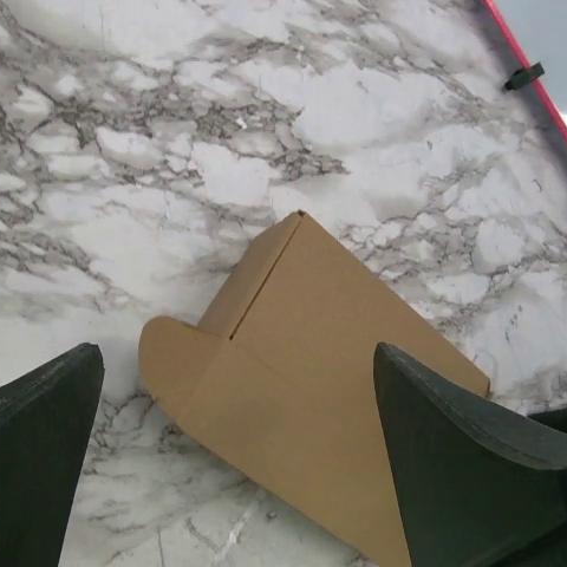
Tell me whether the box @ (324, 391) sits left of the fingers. No
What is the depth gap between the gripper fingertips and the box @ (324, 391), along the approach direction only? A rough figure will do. About 0.05 m along the axis.
